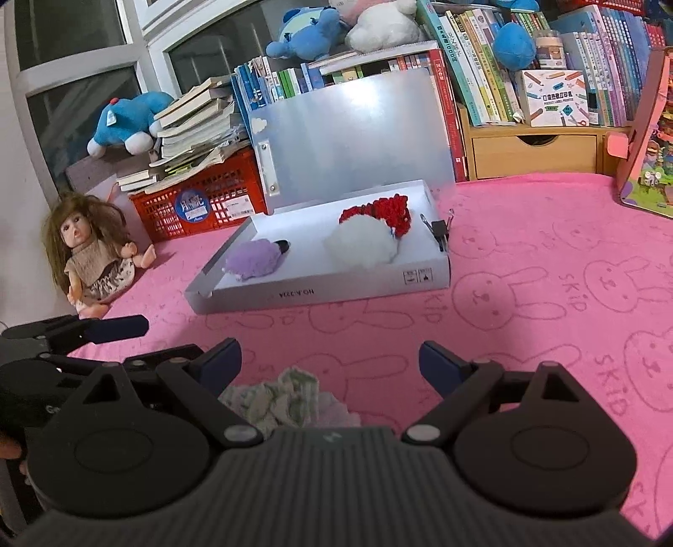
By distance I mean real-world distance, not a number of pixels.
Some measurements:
1. Length of the straight line joining the spot at pixel (x=489, y=48) and the spot at pixel (x=217, y=485)?
60.6 cm
2. Which sits in front relative to the camera, the spot at pixel (x=242, y=142) or the spot at pixel (x=427, y=128)?
The spot at pixel (x=427, y=128)
3. nearer the camera? the spot at pixel (x=186, y=301) or the spot at pixel (x=539, y=326)
The spot at pixel (x=539, y=326)
4. whats closer to the camera the spot at pixel (x=464, y=139) or the spot at pixel (x=217, y=485)
The spot at pixel (x=217, y=485)
